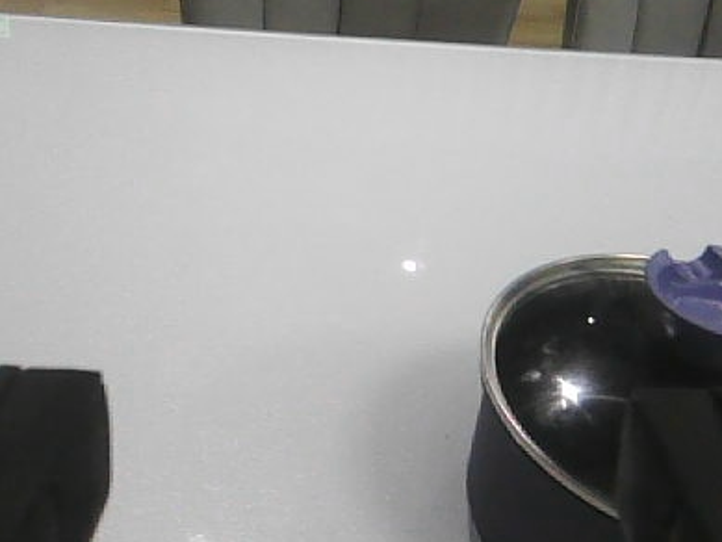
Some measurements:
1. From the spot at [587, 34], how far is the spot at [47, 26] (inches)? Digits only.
28.5
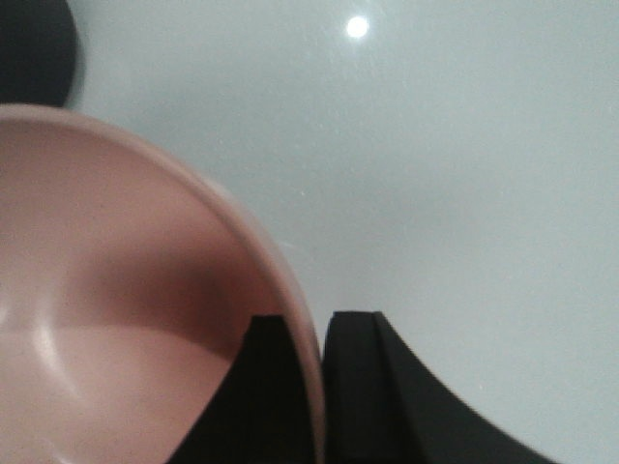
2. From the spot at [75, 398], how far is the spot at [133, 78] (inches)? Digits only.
7.7
